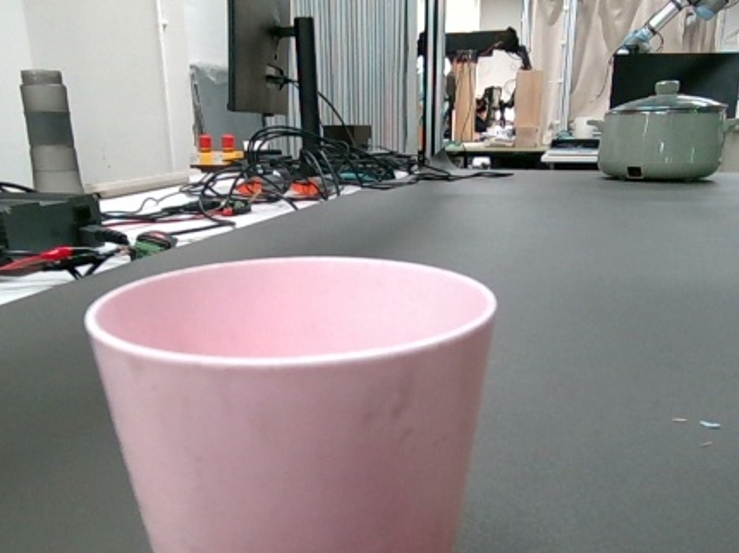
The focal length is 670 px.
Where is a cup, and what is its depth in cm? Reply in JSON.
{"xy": [294, 454], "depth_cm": 9.9}
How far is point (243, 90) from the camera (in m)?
1.183
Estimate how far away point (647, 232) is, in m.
0.716
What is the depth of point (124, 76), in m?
2.559
